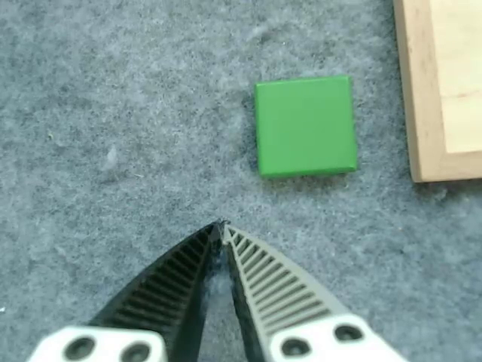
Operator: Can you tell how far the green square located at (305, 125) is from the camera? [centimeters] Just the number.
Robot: 12.2
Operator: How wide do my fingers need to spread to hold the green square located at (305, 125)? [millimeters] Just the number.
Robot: 35
